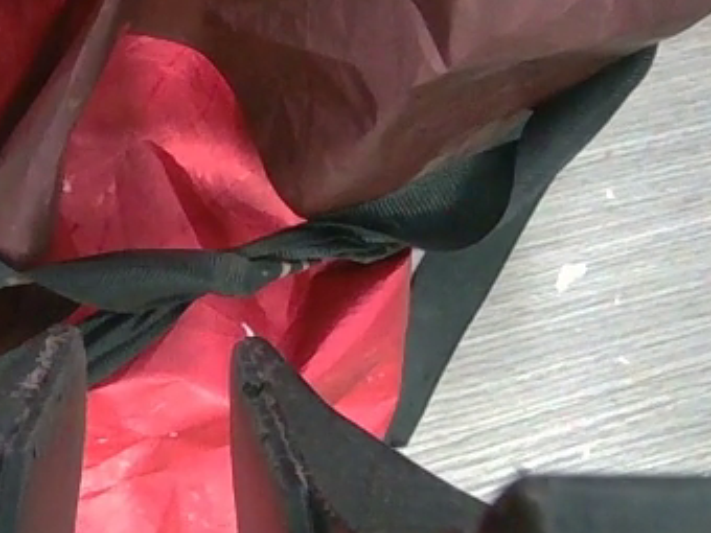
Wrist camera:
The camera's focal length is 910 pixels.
> Can you tell how far point (580, 293) is from the camera? Use inches. No need to be exact. Leave out the unit.
12
> Measure the straight-line distance from point (97, 212) to point (49, 341). Use inches. No need to be exact. Leave out the unit.
3
> Pick the farther one: point (49, 341) or point (97, 212).
point (97, 212)
> Tell me the distance from the camera to point (57, 34). Use inches. No need to be exact. Leave out the unit.
7
> What's the distance from my viewpoint to point (500, 337)? Use inches. No need to be exact. Leave out the unit.
12
> What's the z-distance of point (7, 233) from the camera? Use inches. No need to be exact. Leave out the unit.
6
